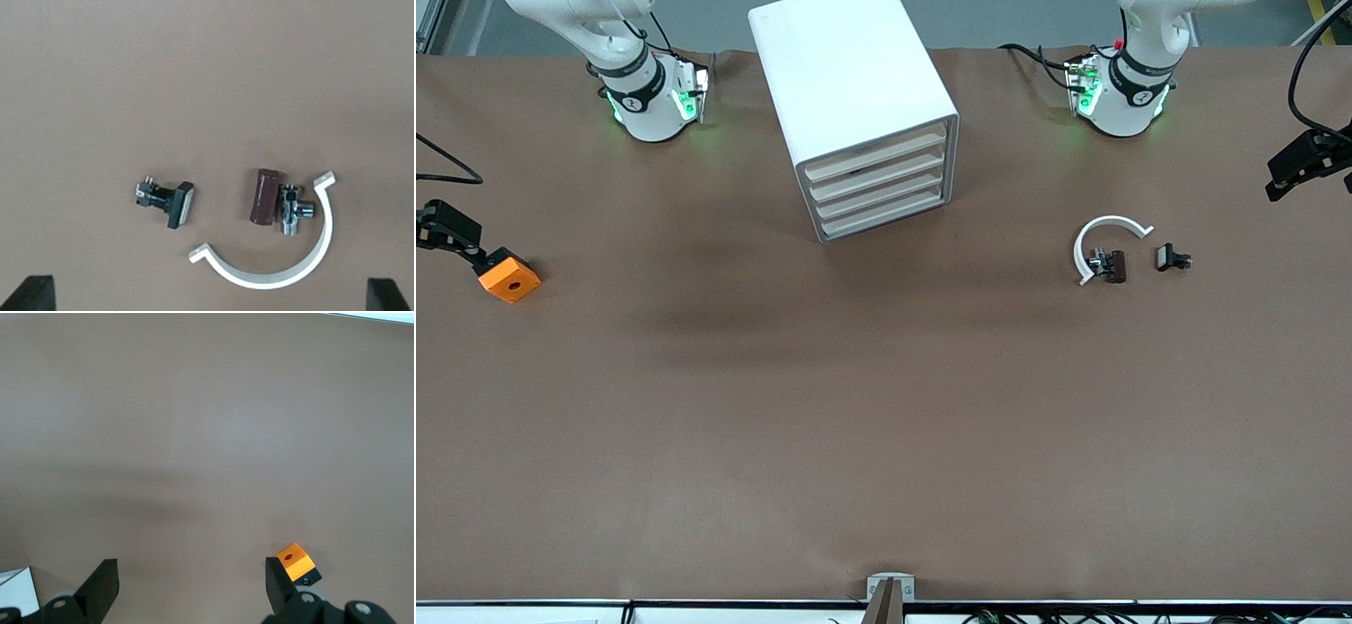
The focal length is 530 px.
### How far away does the point at <189, 146> sit from the point where this was shot? Tell me briefly.
It's about 25.0 inches away.

### If I'm looking through this camera, how far away is the point at <53, 202>? Tell me briefly.
The depth is 26.3 inches.

### Estimate the camera's range to the point at <207, 90>. Tell me briefly.
Somewhere near 24.3 inches.

### i need the depth for the white C-shaped clip @ <272, 281>
Tell me briefly.
The depth is 25.7 inches.

### So is the point at <15, 197> further from the camera than 60 inches, would you say?
no

